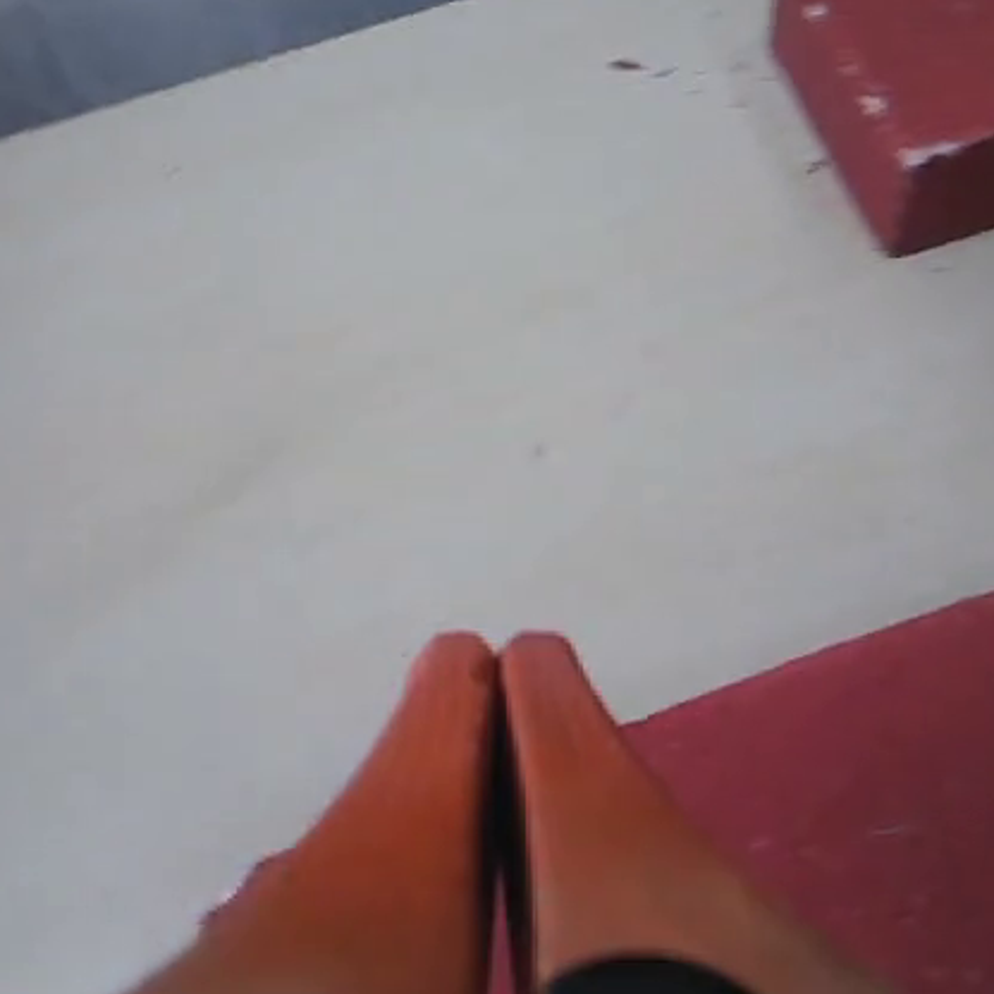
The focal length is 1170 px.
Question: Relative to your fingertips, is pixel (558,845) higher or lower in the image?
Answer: lower

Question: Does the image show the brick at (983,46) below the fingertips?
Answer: no

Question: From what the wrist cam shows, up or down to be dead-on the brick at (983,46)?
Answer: up

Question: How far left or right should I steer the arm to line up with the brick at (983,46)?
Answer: 16 centimeters to the right

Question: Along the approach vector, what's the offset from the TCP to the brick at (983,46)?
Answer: 31 centimeters

